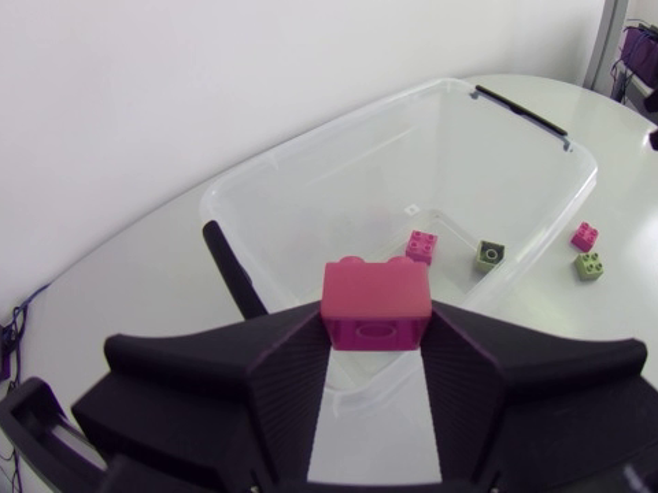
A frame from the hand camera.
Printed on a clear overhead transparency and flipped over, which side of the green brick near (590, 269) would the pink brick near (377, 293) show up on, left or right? right
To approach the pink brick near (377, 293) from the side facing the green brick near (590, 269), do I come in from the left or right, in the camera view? right
